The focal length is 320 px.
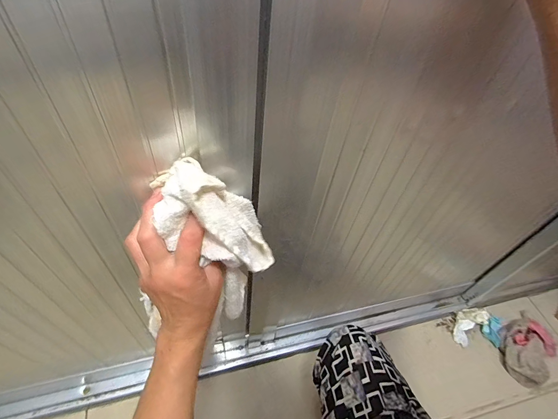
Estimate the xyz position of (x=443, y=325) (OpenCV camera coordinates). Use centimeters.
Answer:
(45.0, 31.8, 88.2)

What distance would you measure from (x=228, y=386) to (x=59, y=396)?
362mm

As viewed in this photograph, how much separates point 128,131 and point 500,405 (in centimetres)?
100.6

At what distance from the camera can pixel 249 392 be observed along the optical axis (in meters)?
0.733

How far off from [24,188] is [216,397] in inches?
25.00

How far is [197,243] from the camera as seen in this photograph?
0.926ft

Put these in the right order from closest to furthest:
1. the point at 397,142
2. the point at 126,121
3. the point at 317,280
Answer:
1. the point at 126,121
2. the point at 397,142
3. the point at 317,280

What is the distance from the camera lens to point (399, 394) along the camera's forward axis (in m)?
0.520

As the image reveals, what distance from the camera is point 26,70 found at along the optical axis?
0.658 ft

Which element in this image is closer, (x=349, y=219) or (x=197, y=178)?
(x=197, y=178)

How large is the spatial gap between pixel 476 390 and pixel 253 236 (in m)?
0.815

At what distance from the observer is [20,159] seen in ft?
0.810

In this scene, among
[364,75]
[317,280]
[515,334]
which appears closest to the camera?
[364,75]

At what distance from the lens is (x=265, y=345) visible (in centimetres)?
77.7

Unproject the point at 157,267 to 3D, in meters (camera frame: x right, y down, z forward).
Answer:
(-0.111, 0.053, 0.282)

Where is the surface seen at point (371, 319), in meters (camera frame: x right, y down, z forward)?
(0.249, 0.298, 0.863)

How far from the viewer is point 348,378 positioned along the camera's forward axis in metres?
0.548

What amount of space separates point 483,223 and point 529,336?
0.307 meters

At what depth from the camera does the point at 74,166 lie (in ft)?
0.858

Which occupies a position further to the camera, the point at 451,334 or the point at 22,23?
the point at 451,334

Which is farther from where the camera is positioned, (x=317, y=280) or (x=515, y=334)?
(x=515, y=334)

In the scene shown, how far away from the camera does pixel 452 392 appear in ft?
2.630

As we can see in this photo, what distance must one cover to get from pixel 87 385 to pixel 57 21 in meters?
0.773
